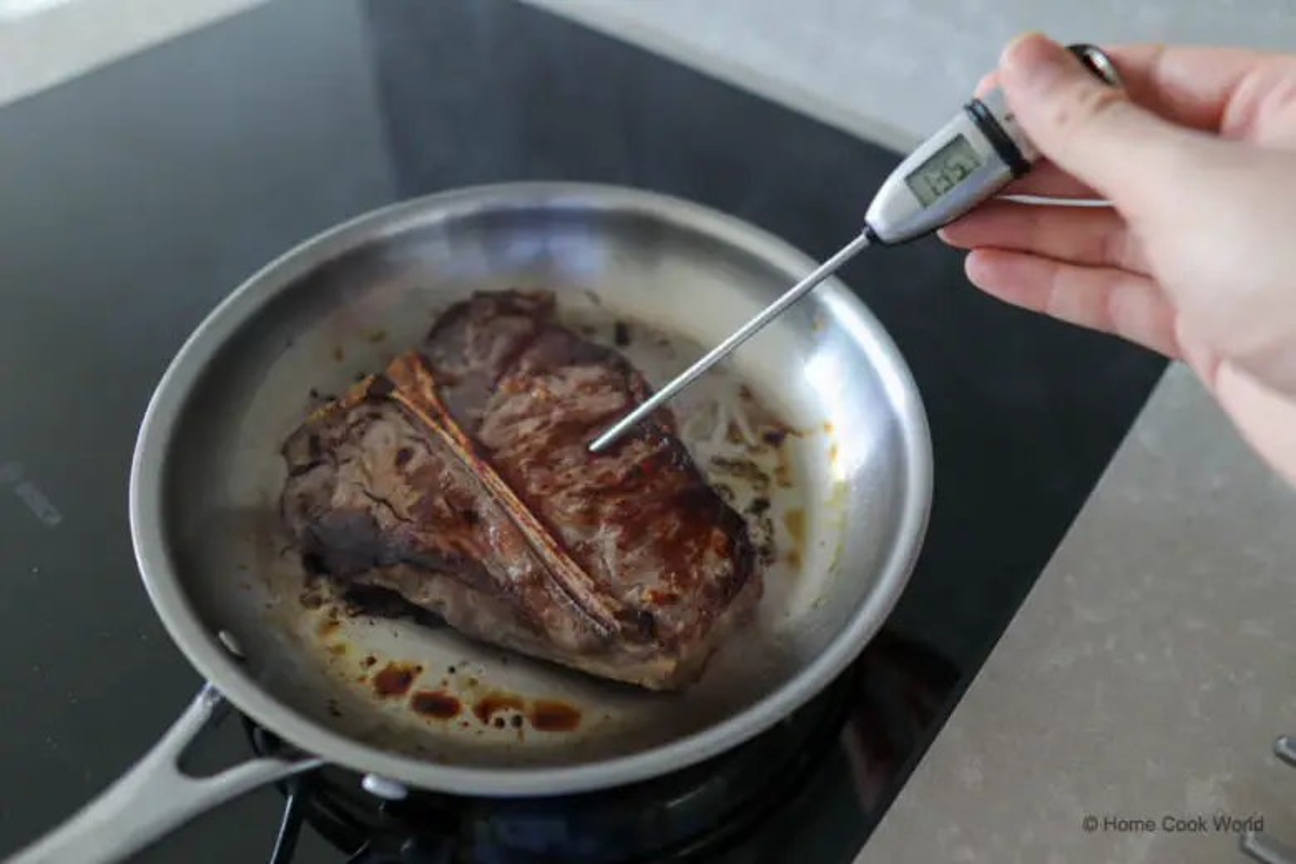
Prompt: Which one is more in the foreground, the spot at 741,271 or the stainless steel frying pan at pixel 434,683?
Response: The stainless steel frying pan at pixel 434,683

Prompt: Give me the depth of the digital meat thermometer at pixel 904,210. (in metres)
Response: Around 0.485 m

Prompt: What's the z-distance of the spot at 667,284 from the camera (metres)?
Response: Around 0.604 m

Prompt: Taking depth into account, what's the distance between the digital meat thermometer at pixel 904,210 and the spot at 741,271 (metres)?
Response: Around 0.114 m

